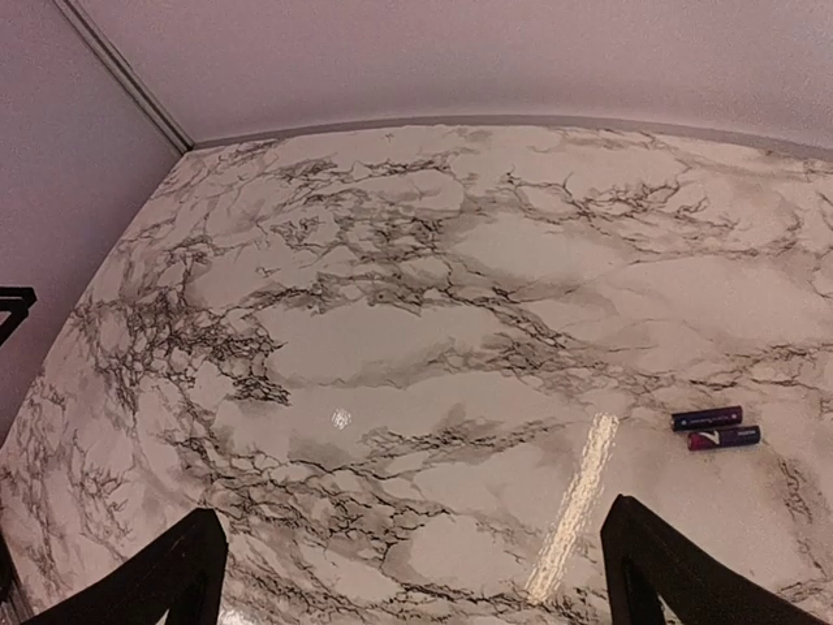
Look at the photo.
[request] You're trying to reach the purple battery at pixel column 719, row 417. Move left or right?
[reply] right
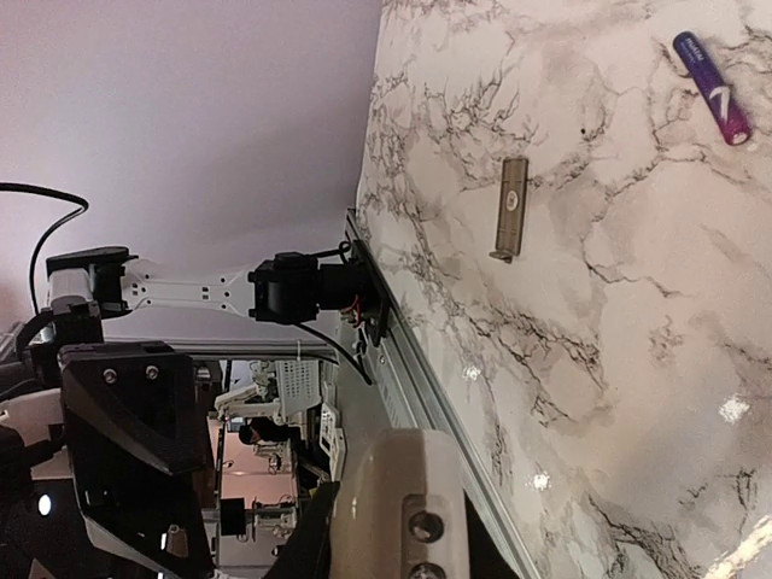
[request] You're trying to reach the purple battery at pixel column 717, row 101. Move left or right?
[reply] right
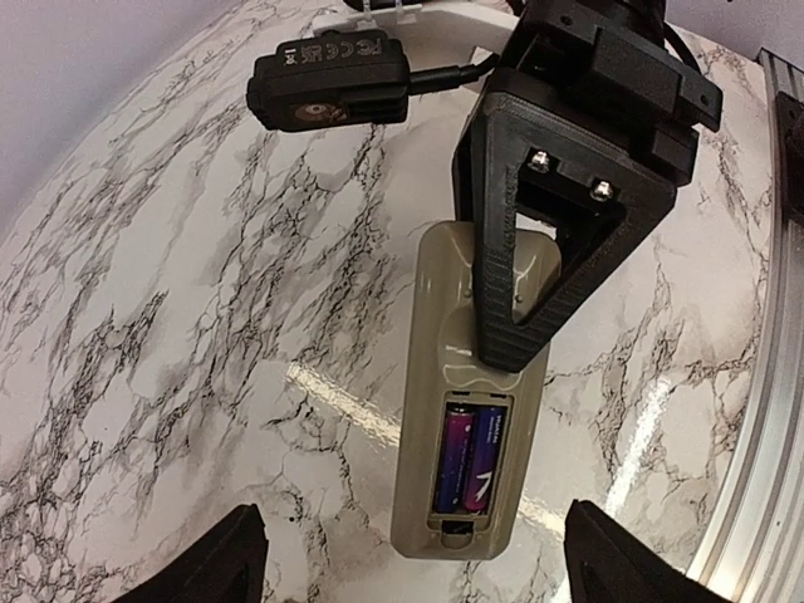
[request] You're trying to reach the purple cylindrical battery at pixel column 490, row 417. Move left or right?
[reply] right
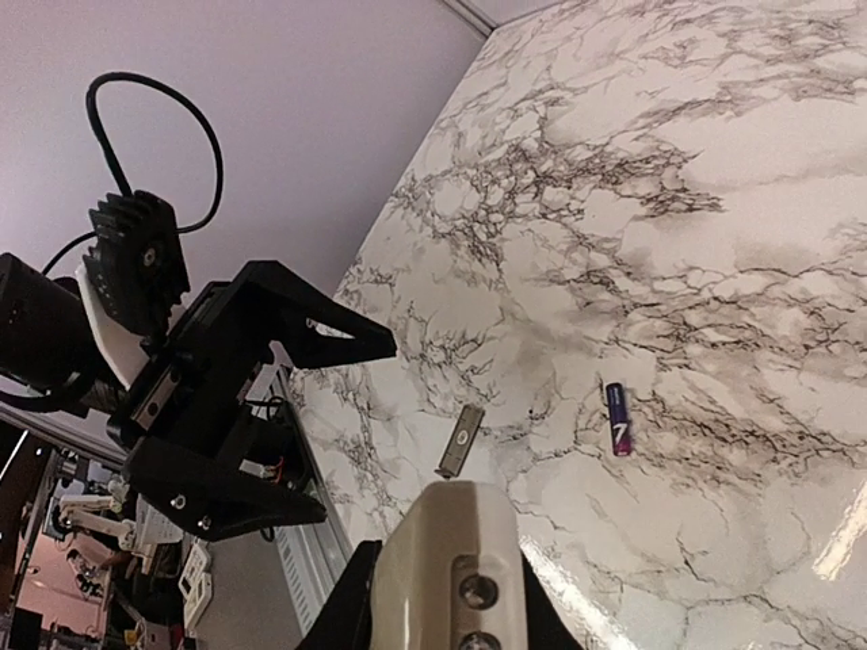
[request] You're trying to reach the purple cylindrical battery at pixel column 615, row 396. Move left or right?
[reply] right
